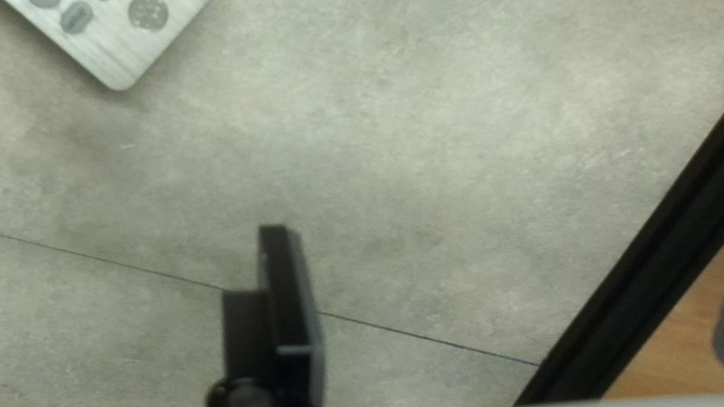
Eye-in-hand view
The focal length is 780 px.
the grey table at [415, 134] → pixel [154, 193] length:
9 centimeters.
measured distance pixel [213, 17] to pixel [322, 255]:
10 centimeters.
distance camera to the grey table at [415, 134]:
28 centimeters.
